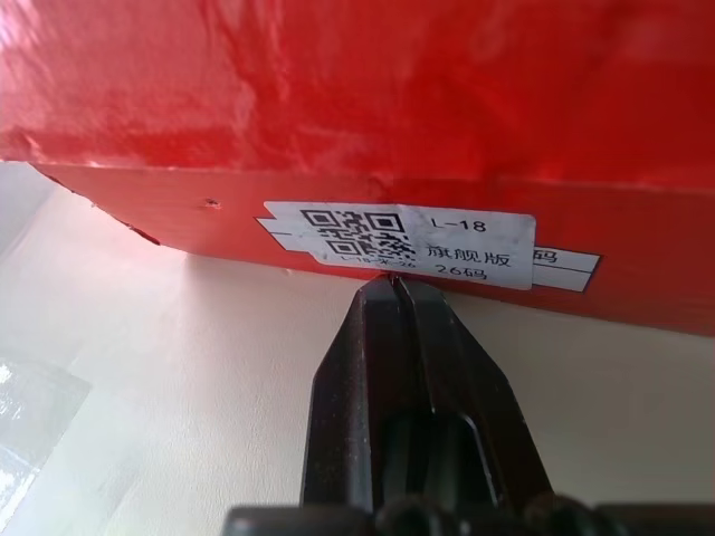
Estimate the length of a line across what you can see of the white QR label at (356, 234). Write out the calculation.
Physical size ≈ 5.0 cm
Endpoints: (261, 224), (532, 253)
Size in pixels = √((532 − 261)² + (253 − 224)²) = 273 px
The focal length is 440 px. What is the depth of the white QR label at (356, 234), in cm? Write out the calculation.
Distance = focal length × physical size / size in pixels = 440 × 5.0 / 273 = 8.1 cm
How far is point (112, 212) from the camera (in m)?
0.101
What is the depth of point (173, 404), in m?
0.112
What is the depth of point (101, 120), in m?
0.074
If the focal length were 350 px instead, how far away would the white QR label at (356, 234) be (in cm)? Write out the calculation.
Distance = focal length × physical size / size in pixels = 350 × 5.0 / 273 = 6.4 cm
